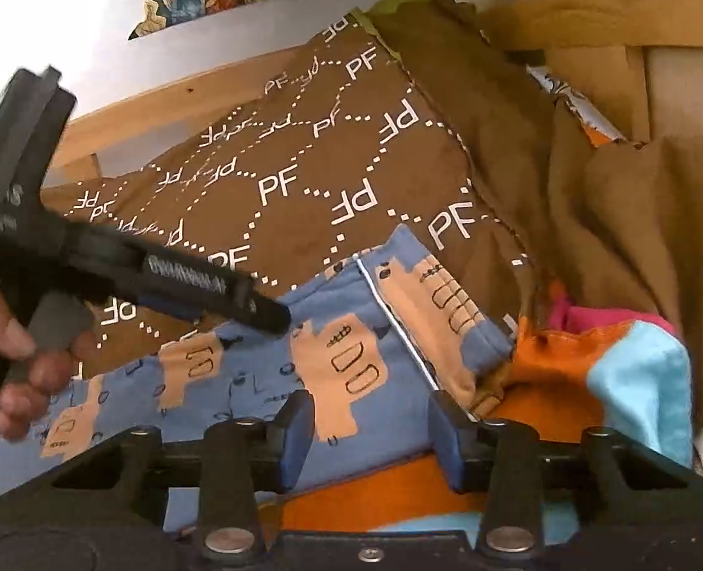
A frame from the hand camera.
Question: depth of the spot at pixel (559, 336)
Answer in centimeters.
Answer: About 13.5 centimetres from the camera.

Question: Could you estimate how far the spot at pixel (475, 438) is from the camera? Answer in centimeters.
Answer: I'd say 9.2 centimetres.

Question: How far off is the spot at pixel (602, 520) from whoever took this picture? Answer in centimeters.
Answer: That's 5.5 centimetres.

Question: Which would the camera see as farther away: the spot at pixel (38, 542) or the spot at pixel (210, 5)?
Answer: Looks like the spot at pixel (210, 5).

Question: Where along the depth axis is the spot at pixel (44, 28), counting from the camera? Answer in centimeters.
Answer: 51.4 centimetres or so.

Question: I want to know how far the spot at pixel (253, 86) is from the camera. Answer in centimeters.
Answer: 55.3 centimetres, roughly.

